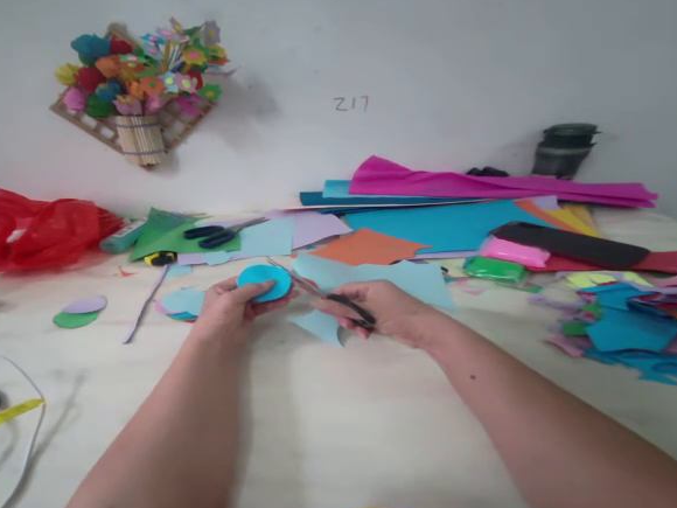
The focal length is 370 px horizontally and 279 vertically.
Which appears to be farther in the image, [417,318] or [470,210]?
[470,210]

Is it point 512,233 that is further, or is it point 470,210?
point 470,210

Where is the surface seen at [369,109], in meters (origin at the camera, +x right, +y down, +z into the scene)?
(0.051, -0.361, 0.730)

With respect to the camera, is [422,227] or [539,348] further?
[422,227]

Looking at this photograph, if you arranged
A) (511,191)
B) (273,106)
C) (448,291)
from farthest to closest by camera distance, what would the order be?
(511,191) → (273,106) → (448,291)

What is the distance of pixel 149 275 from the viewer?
0.53 m

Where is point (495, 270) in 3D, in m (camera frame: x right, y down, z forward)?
(0.196, 0.030, 0.538)

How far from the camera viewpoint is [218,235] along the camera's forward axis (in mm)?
646

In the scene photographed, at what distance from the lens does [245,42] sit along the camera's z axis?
61.3cm

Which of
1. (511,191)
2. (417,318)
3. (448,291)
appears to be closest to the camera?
(417,318)

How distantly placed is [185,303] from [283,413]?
0.22 m

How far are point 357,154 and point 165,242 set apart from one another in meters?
0.45

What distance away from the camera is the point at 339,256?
0.59 meters

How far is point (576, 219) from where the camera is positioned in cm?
71.0

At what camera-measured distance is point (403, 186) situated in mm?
778

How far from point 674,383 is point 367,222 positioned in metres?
0.44

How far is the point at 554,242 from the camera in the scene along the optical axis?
0.59m

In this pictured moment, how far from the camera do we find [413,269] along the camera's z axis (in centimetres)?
54.8

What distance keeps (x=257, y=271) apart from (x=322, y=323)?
0.343ft

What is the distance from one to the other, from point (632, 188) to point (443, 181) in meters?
0.32

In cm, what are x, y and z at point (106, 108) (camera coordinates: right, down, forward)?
(-40.8, -34.4, 58.1)

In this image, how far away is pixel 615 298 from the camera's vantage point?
0.42m

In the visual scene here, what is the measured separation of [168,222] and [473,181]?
606mm
